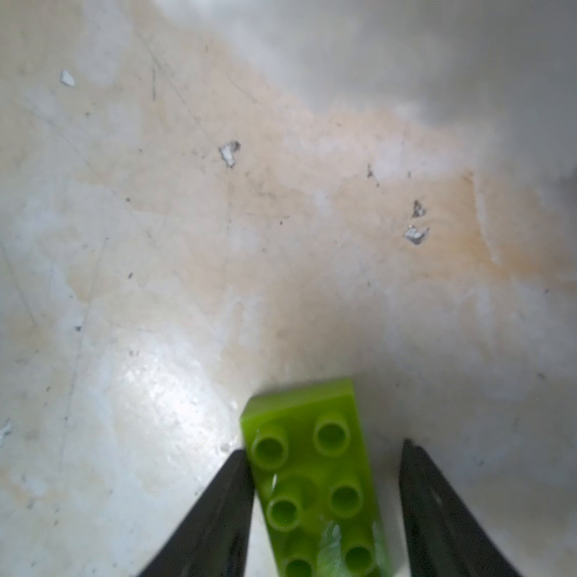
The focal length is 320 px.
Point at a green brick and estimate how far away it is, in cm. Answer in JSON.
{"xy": [301, 427], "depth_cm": 7.9}
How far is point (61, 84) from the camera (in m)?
0.08
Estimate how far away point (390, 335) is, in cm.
8.6
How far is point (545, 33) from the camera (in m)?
0.08
